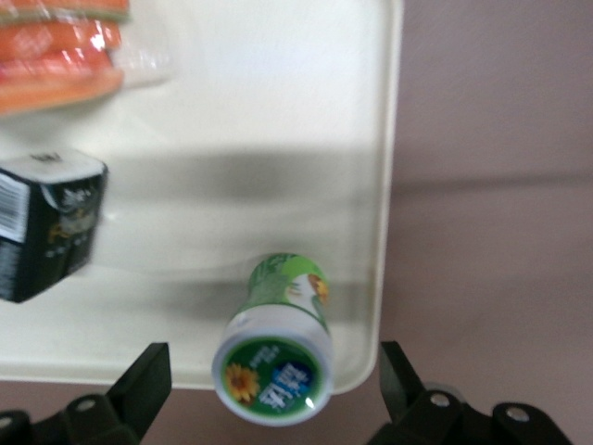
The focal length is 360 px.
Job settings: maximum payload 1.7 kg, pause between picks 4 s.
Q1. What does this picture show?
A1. It shows a robot gripper's view of a cream tray with a few packaged items on it, including a green and white container, a dark carton and some wrapped orange sticks.

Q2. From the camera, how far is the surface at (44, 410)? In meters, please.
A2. Approximately 0.286 m.

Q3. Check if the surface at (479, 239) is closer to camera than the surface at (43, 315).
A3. Yes.

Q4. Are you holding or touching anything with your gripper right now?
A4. No, the gripper's fingers are open with nothing held between them.

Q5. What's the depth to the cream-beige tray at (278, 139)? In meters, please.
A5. Approximately 0.206 m.

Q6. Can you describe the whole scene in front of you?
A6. A cream tray rests on a brownish-pink surface, with a dark carton with a white top at its left side and clear-wrapped orange sticks in the upper left corner. A white and green container with a yellow flower on its lid stands at the tray's near edge. Two black gripper fingers reach in from the bottom of the view.

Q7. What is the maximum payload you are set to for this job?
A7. 1.7 kg

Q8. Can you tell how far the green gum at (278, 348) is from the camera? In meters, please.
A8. Approximately 0.150 m.

